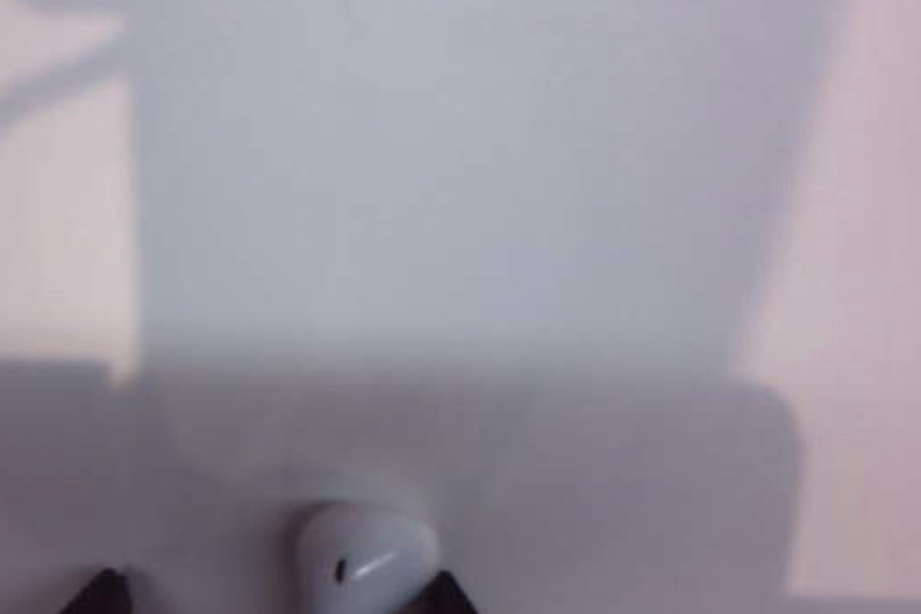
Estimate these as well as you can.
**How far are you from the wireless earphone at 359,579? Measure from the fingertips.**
The gap is 0.01 m.

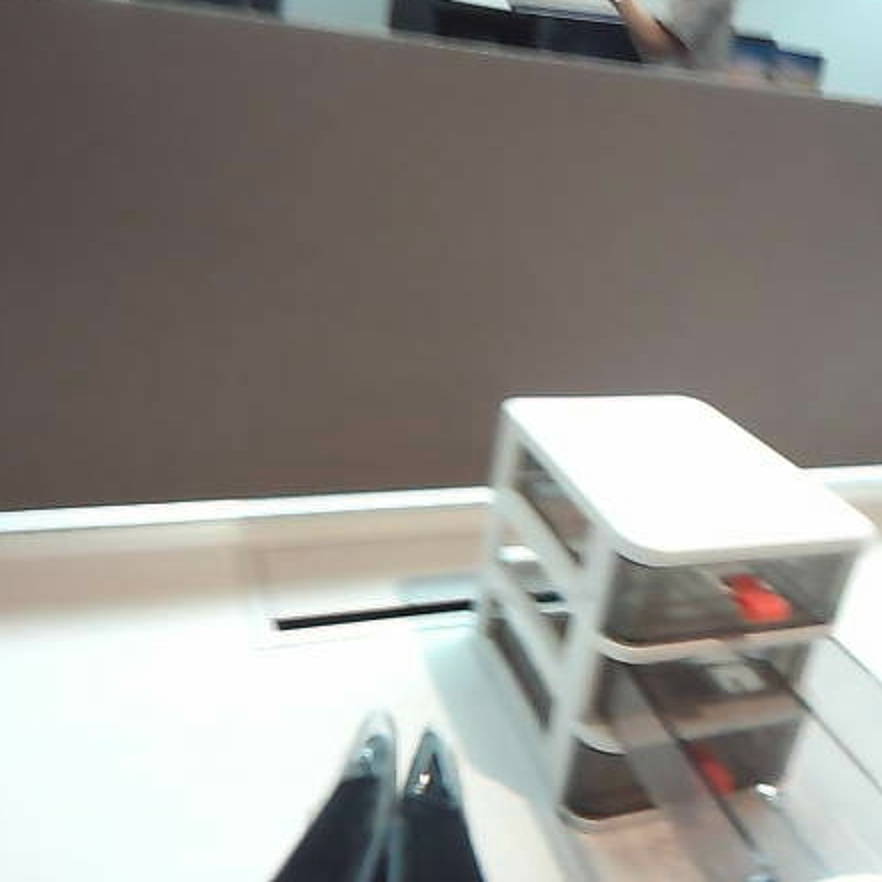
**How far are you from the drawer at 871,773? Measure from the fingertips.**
The gap is 0.39 m.

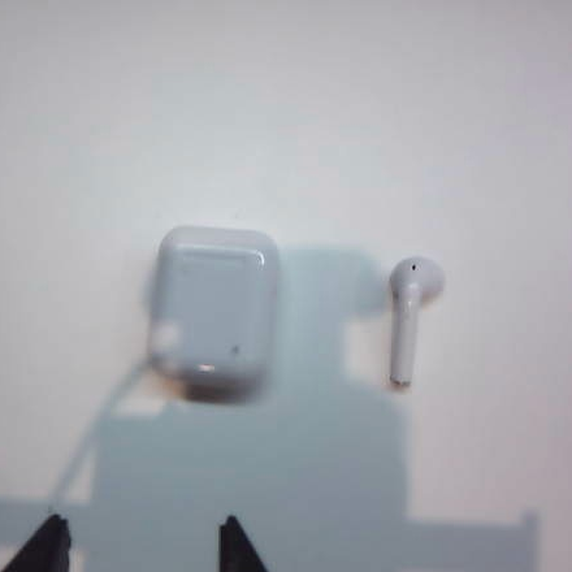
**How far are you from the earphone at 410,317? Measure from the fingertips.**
The gap is 0.14 m.

